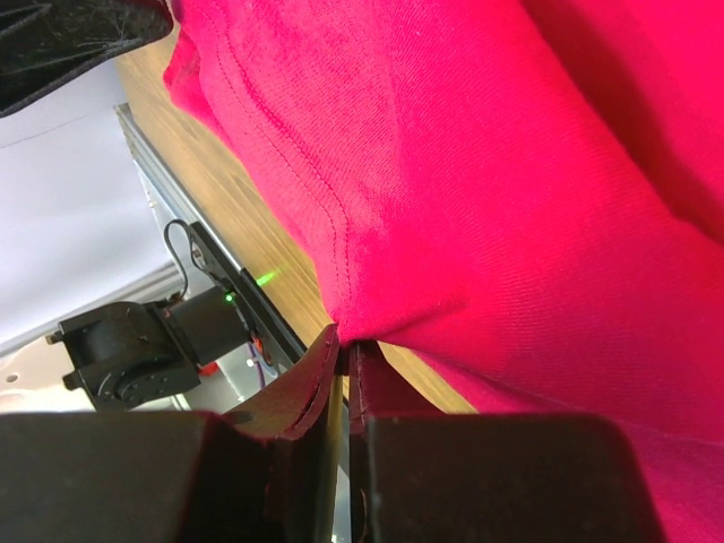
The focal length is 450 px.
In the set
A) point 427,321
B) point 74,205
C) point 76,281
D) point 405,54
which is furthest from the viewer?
point 76,281

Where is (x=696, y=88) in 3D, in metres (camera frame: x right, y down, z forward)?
(0.050, -0.028, 0.067)

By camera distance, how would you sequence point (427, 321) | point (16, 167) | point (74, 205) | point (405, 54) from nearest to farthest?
1. point (405, 54)
2. point (427, 321)
3. point (16, 167)
4. point (74, 205)

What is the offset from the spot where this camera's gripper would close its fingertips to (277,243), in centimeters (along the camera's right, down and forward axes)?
(-4.9, -3.9, 13.2)

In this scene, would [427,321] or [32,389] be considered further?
[32,389]

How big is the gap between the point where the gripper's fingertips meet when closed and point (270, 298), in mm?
214

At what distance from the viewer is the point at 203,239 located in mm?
421

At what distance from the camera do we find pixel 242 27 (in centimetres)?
13.9

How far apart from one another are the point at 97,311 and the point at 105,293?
1.240 ft

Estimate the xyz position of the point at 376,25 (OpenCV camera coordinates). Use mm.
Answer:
(3, -54, 97)

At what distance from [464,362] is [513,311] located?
25 millimetres

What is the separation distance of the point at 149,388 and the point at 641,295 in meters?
0.377

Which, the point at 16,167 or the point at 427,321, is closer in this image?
the point at 427,321

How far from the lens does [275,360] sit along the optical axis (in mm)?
407

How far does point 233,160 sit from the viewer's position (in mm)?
274

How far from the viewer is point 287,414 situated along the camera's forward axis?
7.5cm

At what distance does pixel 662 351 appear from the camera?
0.076m

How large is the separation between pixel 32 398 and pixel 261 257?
7.56 inches

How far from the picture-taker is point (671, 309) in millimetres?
72

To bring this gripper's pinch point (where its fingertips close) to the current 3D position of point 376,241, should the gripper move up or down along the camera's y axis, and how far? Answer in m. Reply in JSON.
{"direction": "up", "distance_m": 0.029}

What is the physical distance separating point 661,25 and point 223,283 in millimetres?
380

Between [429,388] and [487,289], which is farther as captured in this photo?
[429,388]

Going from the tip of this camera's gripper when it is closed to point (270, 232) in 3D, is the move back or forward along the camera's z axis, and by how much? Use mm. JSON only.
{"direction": "forward", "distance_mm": 131}

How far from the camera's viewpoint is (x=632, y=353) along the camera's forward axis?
0.258 ft

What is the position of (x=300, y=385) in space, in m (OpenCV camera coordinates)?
(-0.013, 0.023, 0.092)

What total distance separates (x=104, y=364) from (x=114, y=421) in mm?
358

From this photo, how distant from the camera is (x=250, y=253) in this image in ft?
1.130
